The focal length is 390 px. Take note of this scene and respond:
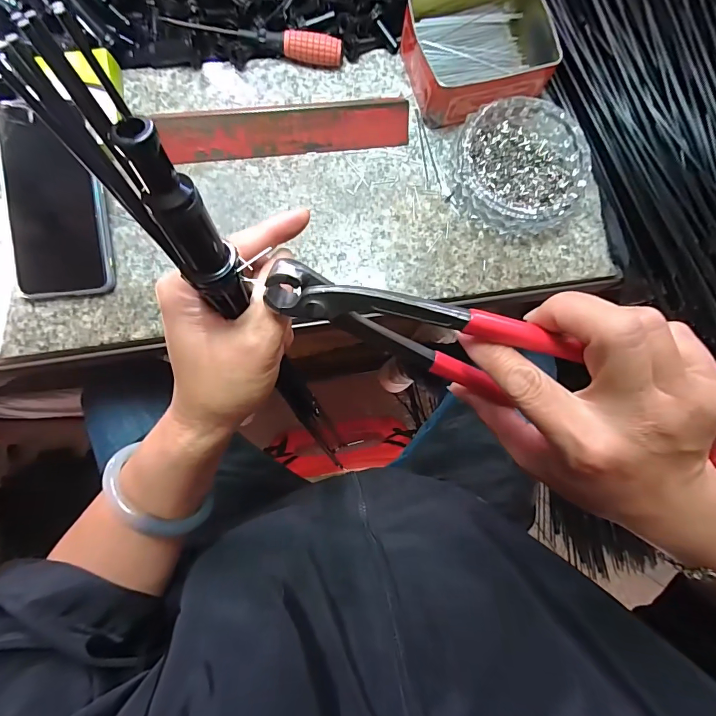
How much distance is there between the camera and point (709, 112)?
1.143ft

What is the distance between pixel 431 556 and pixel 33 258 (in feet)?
1.327

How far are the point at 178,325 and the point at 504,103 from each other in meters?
0.345

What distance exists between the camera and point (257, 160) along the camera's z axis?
1.191 ft

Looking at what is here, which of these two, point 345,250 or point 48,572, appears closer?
point 48,572

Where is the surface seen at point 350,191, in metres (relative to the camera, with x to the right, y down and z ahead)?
(-0.007, -0.155, 0.364)

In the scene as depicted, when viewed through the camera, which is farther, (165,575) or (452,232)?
(452,232)

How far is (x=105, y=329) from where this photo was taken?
0.334 metres

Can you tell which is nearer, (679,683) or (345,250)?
(679,683)

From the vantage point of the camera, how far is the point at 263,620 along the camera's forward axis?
222mm

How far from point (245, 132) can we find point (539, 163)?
27.2cm

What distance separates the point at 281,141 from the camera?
0.354 m

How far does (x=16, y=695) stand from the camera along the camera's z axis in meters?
0.206

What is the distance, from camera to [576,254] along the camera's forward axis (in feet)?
1.216

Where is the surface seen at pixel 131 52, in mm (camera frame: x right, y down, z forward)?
(-210, -283, 362)

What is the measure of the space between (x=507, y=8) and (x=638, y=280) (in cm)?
29.3

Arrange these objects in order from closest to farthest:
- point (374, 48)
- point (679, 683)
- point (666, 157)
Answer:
point (679, 683) < point (666, 157) < point (374, 48)

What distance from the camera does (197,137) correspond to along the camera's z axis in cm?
34.7

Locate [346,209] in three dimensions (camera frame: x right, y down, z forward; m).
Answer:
(-0.011, -0.138, 0.362)

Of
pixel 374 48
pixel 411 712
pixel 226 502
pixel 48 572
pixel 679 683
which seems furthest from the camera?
pixel 226 502

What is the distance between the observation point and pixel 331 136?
0.362m

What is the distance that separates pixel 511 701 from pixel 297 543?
0.525ft

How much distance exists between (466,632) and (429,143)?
1.307ft
